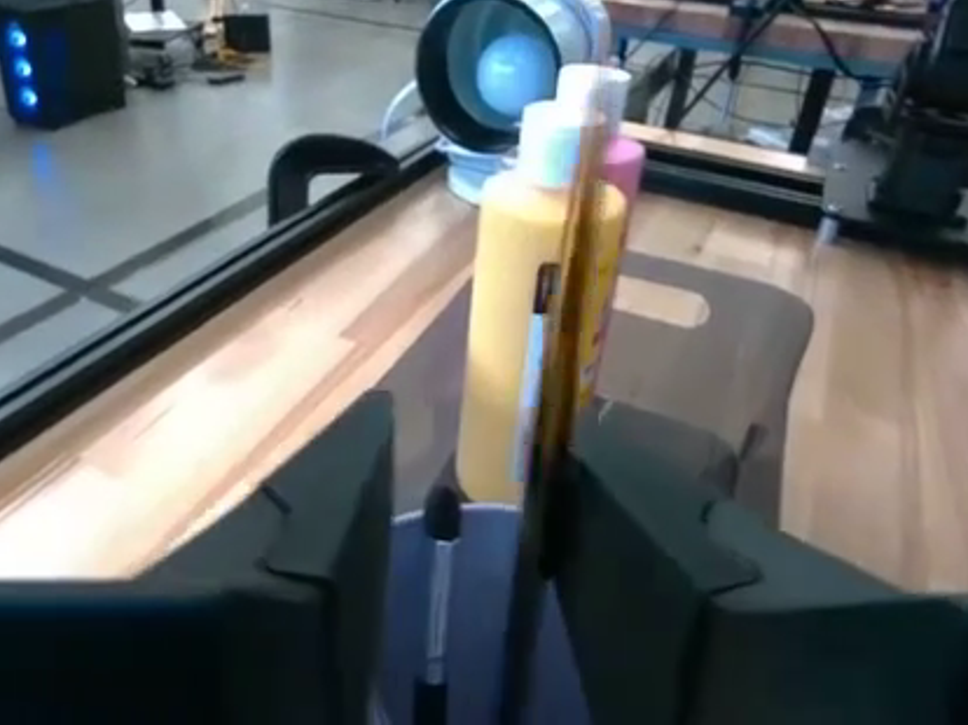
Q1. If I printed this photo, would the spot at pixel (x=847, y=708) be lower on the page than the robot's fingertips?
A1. yes

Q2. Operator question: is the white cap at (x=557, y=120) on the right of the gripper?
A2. yes

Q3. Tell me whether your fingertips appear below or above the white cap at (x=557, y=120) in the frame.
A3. below

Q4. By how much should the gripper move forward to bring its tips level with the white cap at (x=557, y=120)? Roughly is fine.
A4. 6 in

